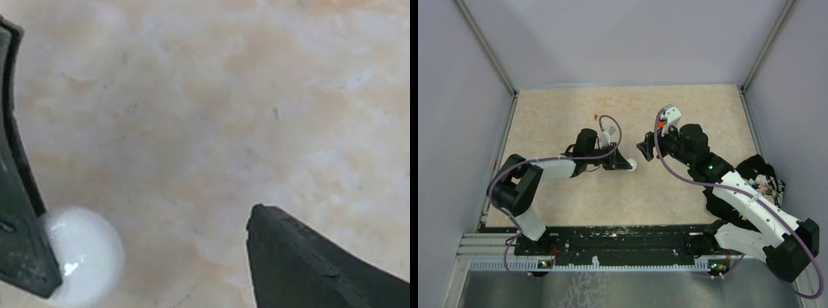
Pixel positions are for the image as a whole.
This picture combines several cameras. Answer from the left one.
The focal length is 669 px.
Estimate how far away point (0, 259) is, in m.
0.292
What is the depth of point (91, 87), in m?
0.444
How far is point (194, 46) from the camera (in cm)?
44.4
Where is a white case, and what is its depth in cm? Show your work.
Location: (80, 257)
Edges: (84, 208), (86, 306)
Size in pixels = √((86 - 84)² + (306 - 208)²) = 98 px
Real size ≈ 4.5 cm
Depth = focal length · real size / size in pixels = 669 · 4.5 / 98 = 30.7 cm
